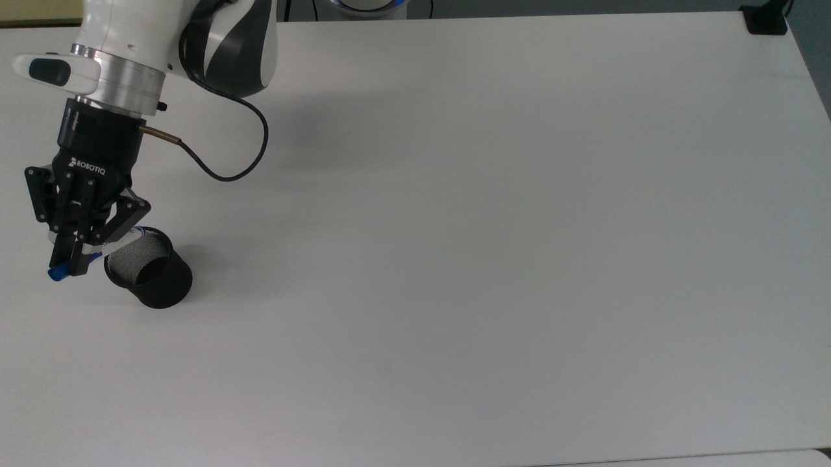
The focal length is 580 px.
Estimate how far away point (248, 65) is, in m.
0.645
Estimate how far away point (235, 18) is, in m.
0.637
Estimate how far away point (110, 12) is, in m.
0.546
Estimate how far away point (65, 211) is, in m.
0.593
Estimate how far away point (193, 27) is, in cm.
62.9
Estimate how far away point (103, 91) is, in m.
0.553
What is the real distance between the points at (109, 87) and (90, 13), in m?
0.072
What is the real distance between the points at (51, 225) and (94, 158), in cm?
9.4
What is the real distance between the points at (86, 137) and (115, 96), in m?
0.050
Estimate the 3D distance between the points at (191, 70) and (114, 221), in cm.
19.2
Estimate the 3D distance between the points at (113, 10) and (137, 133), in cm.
11.9
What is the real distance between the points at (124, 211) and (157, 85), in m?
0.132
